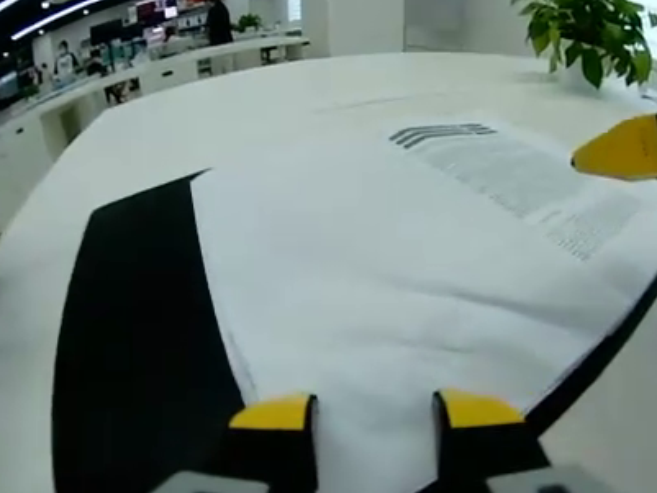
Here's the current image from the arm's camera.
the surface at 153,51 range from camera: 2944mm
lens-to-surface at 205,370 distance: 142mm
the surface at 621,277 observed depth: 142mm
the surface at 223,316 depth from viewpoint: 166mm
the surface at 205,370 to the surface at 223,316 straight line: 31mm
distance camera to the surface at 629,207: 192mm
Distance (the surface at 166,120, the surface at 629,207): 637mm
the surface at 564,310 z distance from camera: 135mm
